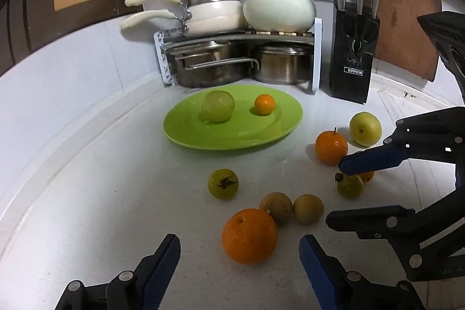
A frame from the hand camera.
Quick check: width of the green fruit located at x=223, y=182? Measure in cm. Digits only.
2.9

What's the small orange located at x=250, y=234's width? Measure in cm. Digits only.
4.0

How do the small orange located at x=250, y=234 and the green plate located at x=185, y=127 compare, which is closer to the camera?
small orange

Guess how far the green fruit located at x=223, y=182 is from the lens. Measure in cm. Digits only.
17.9

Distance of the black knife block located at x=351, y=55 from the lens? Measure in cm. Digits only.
28.3

